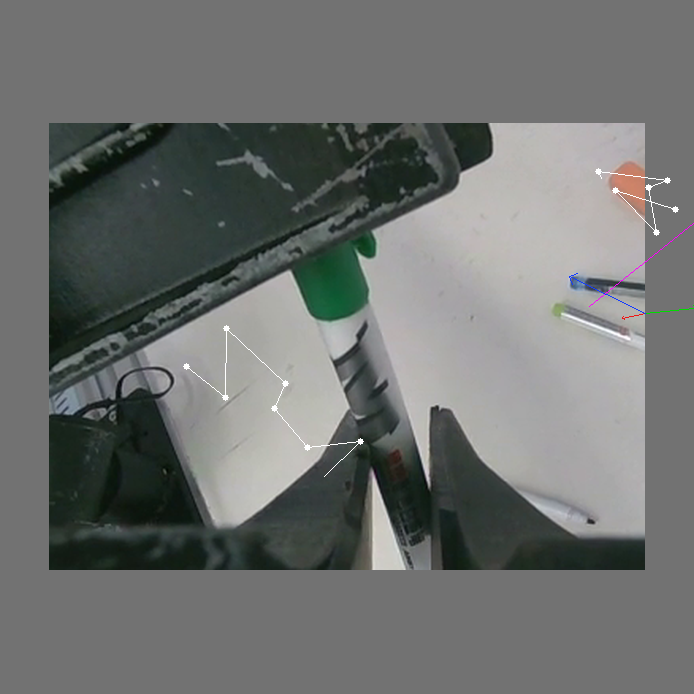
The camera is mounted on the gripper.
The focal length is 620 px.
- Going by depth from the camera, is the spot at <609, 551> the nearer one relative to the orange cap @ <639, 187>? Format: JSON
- {"value": true}
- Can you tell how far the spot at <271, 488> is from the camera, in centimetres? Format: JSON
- {"value_cm": 51.0}
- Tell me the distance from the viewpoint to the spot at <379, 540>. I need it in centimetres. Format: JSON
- {"value_cm": 45.0}
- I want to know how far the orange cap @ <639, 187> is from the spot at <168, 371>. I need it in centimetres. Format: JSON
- {"value_cm": 44.1}
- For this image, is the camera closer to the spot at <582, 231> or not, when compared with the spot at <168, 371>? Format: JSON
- {"value": true}
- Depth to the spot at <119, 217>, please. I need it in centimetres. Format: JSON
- {"value_cm": 8.3}
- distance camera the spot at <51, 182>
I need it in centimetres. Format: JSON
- {"value_cm": 8.3}
